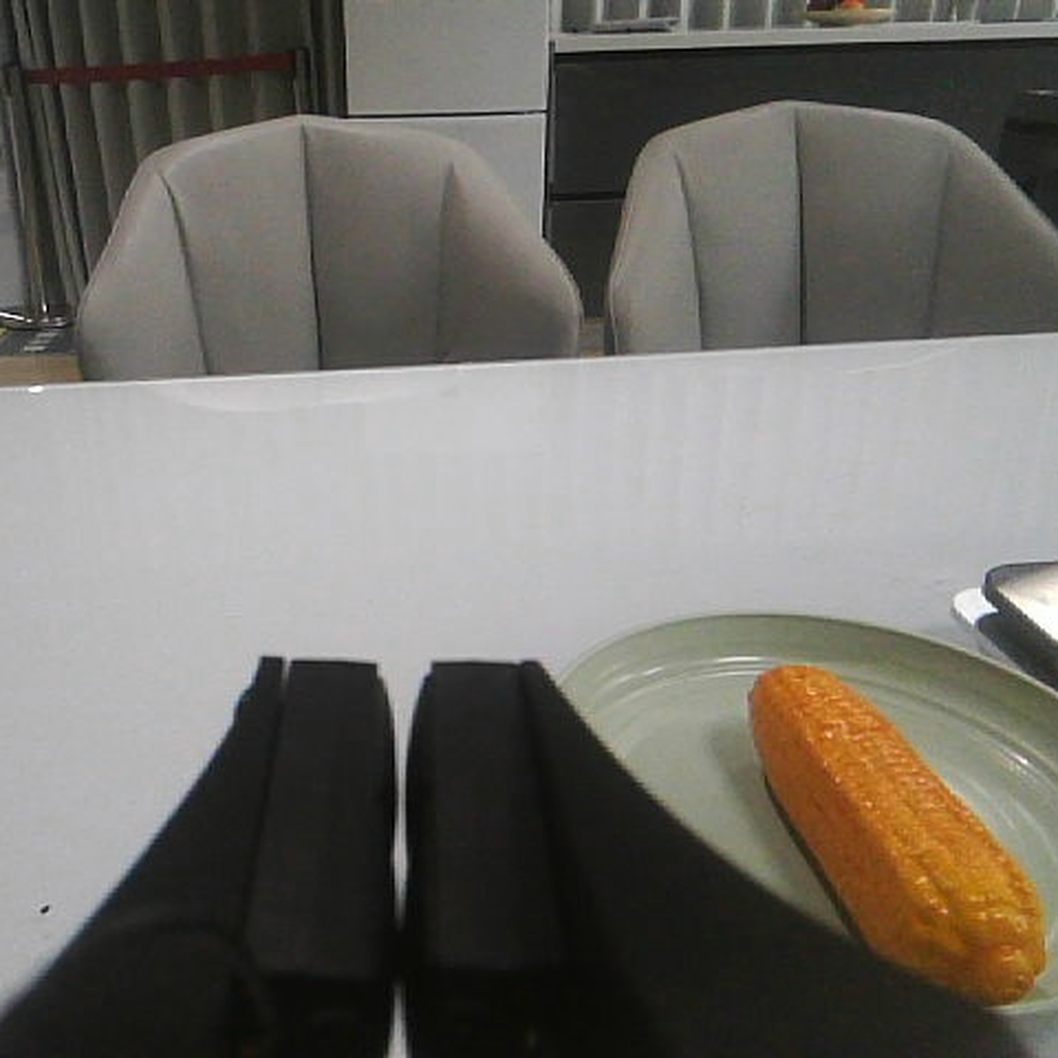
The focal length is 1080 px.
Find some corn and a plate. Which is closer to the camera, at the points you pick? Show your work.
Corn: pixel (937, 898), depth ≈ 28.4 cm
Plate: pixel (657, 693), depth ≈ 42.0 cm
Depths: 28.4 < 42.0
Answer: corn
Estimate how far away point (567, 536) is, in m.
0.59
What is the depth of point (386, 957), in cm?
7.4
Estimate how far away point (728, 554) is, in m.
0.56
